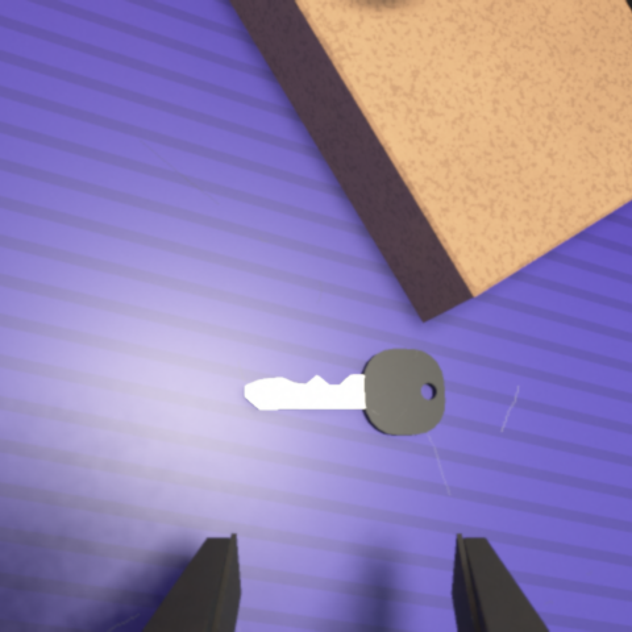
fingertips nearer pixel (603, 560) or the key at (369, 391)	key at (369, 391)
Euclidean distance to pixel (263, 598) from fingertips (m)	0.035
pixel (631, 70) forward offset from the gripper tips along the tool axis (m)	0.089
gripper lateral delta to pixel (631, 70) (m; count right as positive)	0.069
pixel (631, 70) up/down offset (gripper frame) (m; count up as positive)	0.070
